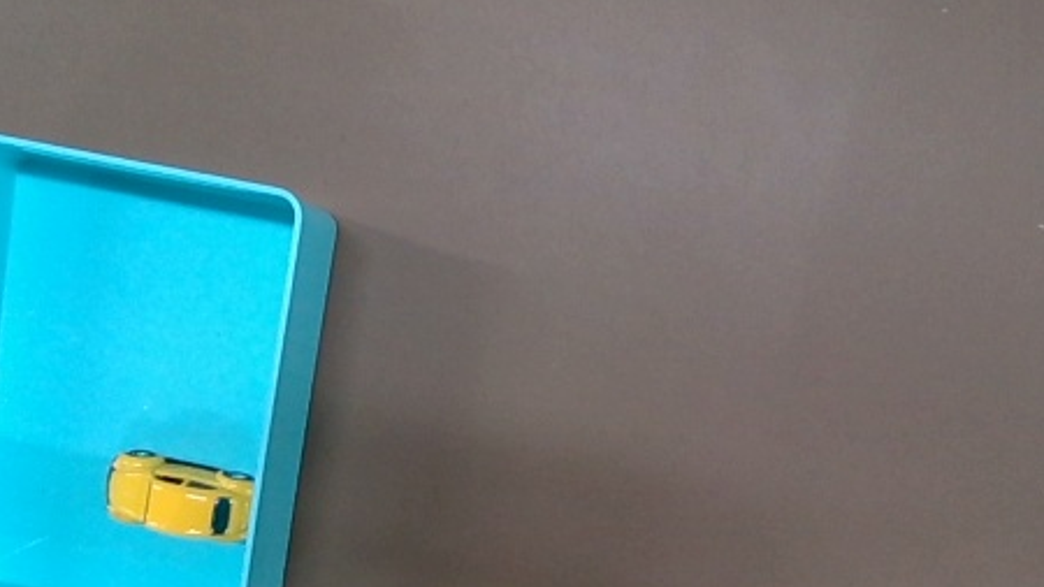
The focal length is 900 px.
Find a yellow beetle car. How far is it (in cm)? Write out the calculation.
Position in the image: (168, 495)
Endpoints: (170, 535), (187, 463)
Size in the image = √((187 - 170)² + (535 - 463)²) = 74 px
Real size ≈ 4.9 cm
Depth = focal length · real size / size in the image = 900 · 4.9 / 74 = 59.6 cm
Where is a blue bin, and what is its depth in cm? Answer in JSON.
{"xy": [80, 305], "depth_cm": 61.1}
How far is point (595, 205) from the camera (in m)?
0.589
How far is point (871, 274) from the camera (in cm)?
58.7
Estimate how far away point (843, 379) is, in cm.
59.5
